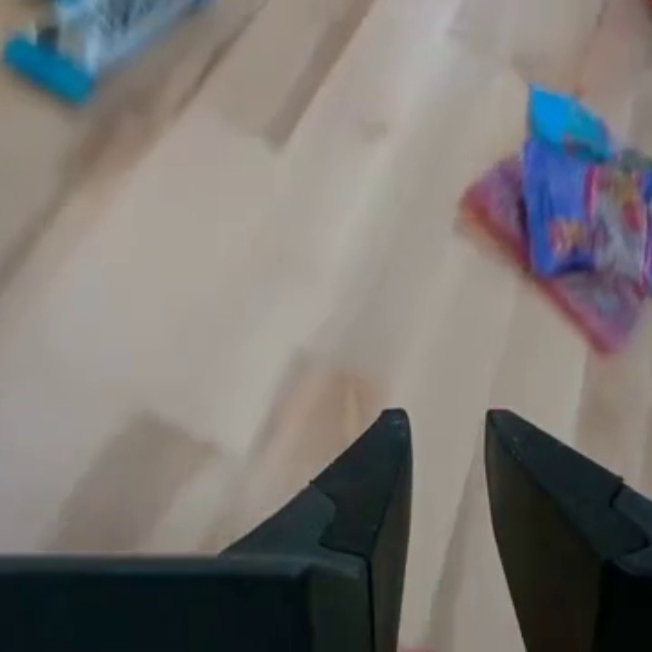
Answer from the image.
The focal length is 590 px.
> To get my fingers lined up with the red candy wrapper located at 598,299, which way and how far do I move sideways, in cm? Just the number. Count right as positive.
+9.6
> With 11 cm more along my pointing direction, would I still be short of the red candy wrapper located at 598,299? Write 1 for yes and 0 for no.
1
